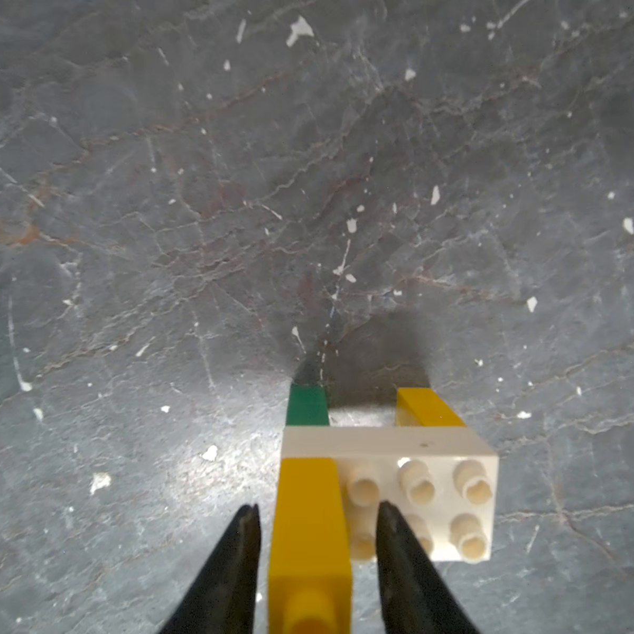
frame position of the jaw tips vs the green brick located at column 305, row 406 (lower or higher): Lower.
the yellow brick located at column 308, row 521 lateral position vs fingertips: 4 mm to the left.
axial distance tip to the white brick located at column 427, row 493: 11 mm.
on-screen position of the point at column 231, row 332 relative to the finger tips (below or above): Above.
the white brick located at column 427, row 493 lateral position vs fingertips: 31 mm to the right.
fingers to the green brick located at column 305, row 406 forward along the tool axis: 50 mm.
